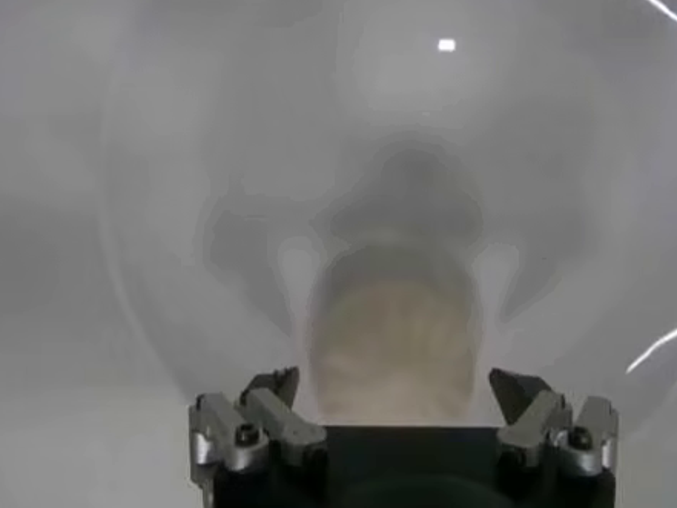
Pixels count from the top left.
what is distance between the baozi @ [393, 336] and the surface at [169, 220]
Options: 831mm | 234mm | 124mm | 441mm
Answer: 124mm
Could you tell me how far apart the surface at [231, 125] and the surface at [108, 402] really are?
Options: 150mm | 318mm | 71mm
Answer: 150mm
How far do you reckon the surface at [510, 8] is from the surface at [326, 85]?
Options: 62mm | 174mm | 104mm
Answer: 104mm
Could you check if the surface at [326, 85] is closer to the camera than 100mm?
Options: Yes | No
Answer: No
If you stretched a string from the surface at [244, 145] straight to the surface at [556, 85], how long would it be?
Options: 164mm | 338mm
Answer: 164mm
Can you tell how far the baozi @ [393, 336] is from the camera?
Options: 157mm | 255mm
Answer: 255mm
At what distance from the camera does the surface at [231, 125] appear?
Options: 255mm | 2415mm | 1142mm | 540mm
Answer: 255mm
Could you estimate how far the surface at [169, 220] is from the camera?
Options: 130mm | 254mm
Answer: 254mm
